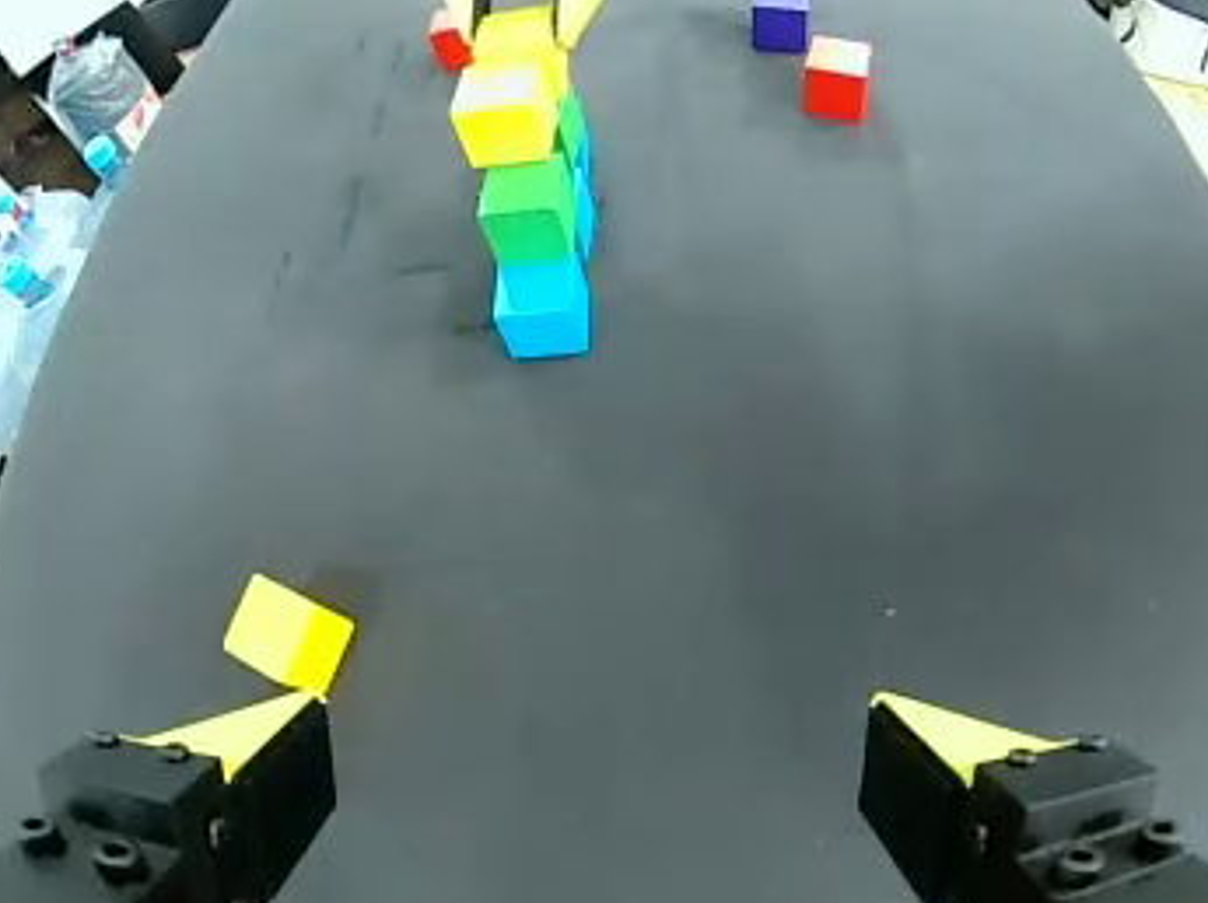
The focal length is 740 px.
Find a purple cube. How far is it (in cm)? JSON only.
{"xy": [782, 1], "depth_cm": 33.6}
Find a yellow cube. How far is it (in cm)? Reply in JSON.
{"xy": [502, 106], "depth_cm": 23.8}
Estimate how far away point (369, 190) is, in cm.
36.2
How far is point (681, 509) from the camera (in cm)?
25.7
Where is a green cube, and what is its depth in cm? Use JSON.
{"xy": [526, 211], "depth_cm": 25.3}
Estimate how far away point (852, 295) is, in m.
0.284
